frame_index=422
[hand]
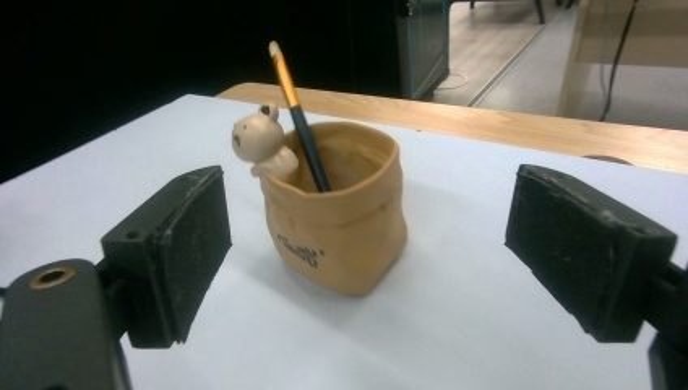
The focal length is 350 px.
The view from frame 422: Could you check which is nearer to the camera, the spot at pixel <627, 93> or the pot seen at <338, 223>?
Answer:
It looks like the pot seen at <338, 223> is nearer.
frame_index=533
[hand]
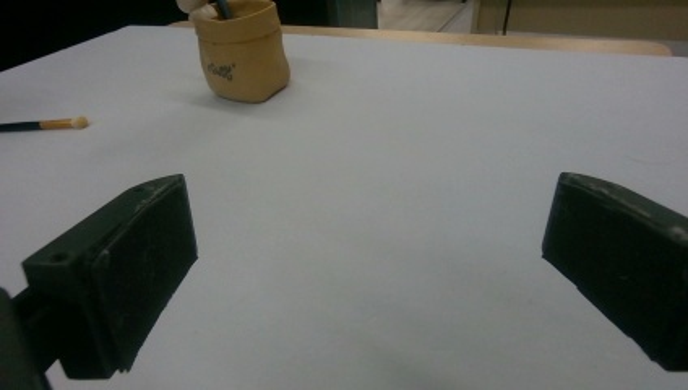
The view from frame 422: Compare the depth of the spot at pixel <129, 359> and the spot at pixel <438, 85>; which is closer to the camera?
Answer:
The spot at pixel <129, 359>, by the look of it.
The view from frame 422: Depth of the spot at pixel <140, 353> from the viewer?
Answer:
I'd say 19.9 cm.
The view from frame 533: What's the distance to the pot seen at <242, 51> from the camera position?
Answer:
That's 30.9 cm.
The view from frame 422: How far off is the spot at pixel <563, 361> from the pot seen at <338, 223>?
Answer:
Approximately 11.8 cm.
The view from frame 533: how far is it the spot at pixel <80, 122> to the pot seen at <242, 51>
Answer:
My estimate is 17.9 cm.
